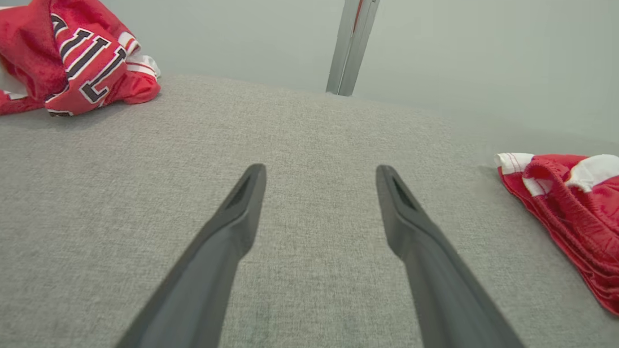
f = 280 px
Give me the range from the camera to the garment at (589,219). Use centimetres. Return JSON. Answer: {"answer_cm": 20.7}
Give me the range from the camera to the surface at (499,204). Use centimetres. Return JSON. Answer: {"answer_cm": 25.5}
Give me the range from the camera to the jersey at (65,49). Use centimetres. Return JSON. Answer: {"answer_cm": 22.1}
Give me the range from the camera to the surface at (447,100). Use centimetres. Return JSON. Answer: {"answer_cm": 74.2}
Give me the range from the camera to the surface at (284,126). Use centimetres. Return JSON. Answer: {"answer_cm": 29.3}
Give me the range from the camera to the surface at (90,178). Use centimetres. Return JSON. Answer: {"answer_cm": 20.1}
